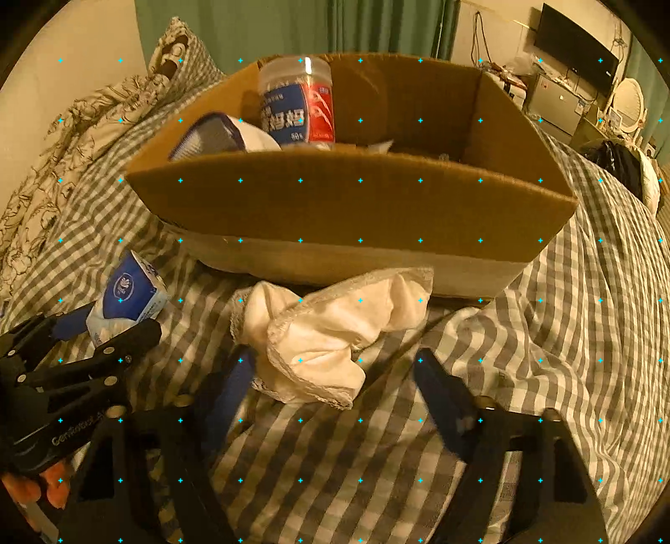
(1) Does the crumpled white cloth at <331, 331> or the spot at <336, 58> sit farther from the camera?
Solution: The spot at <336, 58>
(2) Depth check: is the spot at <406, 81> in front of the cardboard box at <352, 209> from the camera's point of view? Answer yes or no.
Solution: No
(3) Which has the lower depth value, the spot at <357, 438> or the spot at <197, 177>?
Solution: The spot at <197, 177>
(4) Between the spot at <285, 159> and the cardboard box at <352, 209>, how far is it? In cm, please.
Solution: 3 centimetres
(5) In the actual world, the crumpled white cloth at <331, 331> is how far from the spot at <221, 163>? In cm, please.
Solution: 8 centimetres
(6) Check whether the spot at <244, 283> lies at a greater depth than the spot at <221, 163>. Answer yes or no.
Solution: Yes
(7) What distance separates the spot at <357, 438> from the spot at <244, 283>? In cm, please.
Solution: 12 centimetres
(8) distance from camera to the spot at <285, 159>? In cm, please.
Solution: 8 centimetres
